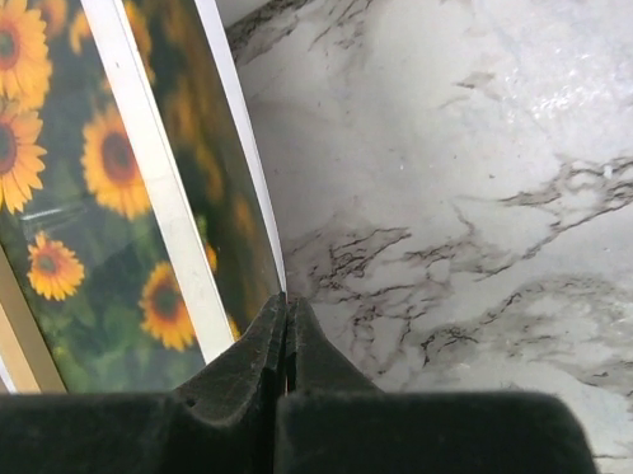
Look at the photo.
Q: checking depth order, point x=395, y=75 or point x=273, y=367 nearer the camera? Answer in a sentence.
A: For point x=395, y=75 versus point x=273, y=367, closer to the camera is point x=273, y=367.
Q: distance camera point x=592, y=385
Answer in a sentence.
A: From the viewpoint of this photo, point x=592, y=385 is 19.5 cm away.
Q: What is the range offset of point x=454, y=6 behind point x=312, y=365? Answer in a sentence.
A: Subtracting the depth of point x=312, y=365 from that of point x=454, y=6 gives 10.7 cm.
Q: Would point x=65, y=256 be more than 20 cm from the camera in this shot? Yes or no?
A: yes
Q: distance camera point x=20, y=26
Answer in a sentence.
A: The camera sees point x=20, y=26 at a depth of 21.9 cm.
